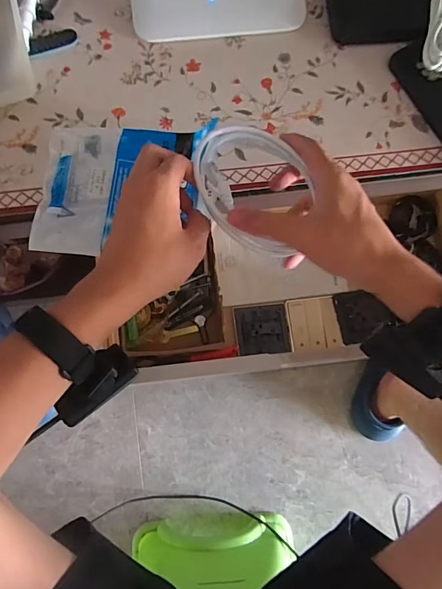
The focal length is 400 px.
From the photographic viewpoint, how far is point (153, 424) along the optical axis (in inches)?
31.12

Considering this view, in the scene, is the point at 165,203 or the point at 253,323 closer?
the point at 165,203

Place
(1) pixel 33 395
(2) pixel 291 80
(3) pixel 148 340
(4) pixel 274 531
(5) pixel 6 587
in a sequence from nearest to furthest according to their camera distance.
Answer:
(1) pixel 33 395, (5) pixel 6 587, (2) pixel 291 80, (3) pixel 148 340, (4) pixel 274 531

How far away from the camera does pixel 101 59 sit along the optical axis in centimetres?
47.5

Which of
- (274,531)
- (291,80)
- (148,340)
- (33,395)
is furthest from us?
(274,531)

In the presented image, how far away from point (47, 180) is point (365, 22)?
0.40 metres

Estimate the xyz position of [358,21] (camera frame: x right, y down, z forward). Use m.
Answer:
(0.156, -0.311, 0.495)

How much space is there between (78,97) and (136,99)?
65 mm

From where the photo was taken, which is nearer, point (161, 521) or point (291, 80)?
point (291, 80)

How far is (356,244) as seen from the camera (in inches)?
12.33

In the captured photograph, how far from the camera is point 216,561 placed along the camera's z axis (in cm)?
60.7

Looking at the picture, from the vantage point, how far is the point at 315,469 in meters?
0.79

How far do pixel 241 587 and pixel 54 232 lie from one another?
1.762 ft

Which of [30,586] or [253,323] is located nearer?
[30,586]

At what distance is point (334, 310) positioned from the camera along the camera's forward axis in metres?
0.66

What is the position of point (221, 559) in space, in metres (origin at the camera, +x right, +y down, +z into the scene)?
(0.000, 0.422, 0.613)

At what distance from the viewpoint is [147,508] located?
752 millimetres

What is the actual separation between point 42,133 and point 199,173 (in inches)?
8.20

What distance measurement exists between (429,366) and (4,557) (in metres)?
0.37

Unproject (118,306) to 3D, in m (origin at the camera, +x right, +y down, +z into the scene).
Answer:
(-0.074, 0.009, 0.285)

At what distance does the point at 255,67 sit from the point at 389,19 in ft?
0.52

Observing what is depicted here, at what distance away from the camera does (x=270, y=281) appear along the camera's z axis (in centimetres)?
67.6

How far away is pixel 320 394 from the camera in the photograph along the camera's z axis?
0.82 m
